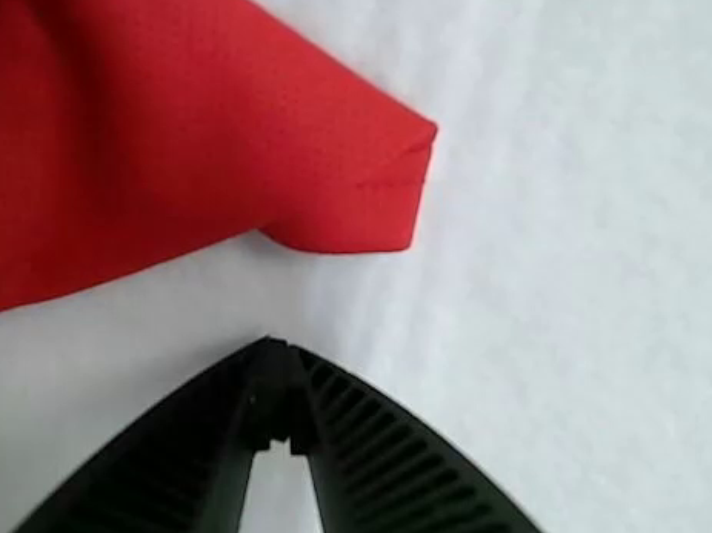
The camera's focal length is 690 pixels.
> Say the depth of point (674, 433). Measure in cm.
Depth: 13.7 cm.
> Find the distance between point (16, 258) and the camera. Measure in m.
Approximately 0.125 m.
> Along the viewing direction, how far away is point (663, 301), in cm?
That's 13.1 cm.
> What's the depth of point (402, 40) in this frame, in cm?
It's 12.4 cm away.
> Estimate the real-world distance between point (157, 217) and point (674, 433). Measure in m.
0.106 m or so.
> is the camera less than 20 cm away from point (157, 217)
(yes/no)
yes
